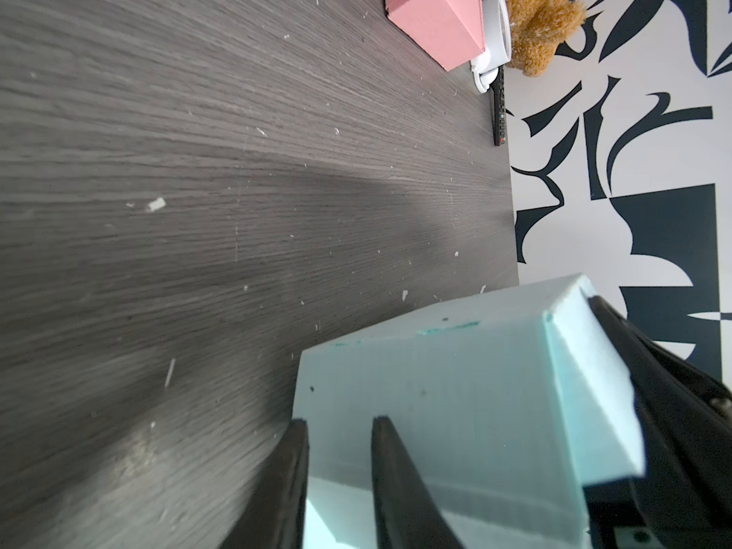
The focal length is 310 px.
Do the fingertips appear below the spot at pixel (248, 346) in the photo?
Yes

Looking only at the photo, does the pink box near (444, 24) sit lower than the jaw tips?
No

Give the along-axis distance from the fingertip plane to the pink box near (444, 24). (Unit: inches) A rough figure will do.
11 inches

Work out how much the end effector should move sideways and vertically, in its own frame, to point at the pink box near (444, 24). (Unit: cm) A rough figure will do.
Right: 10 centimetres and up: 14 centimetres

